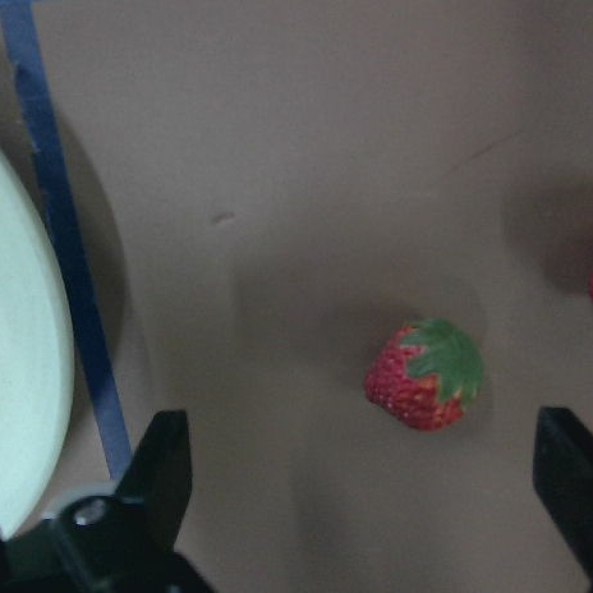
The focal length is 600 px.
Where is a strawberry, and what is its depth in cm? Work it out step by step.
Location: (423, 376)
Edge pixels: (398, 418), (458, 328)
Span in the image = sqrt((458 - 398)**2 + (418 - 328)**2) = 108 px
Actual span ~ 3.3 cm
Depth = focal length * actual span / span in the image = 600 * 3.3 / 108 = 18.3 cm
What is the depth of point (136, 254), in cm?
18.5
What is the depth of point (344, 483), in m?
0.207
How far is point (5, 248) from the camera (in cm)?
17.3
